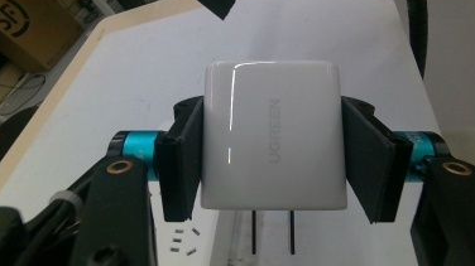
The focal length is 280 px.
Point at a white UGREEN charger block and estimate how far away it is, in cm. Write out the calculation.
Position in the image: (273, 168)
Endpoints: (274, 62), (274, 209)
Size in the image = 209 - 62 = 147 px
Real size ≈ 5.0 cm
Depth = focal length · real size / size in the image = 280 · 5.0 / 147 = 9.5 cm
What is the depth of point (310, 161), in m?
0.09
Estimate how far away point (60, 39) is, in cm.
227.2
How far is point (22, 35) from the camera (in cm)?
201.8
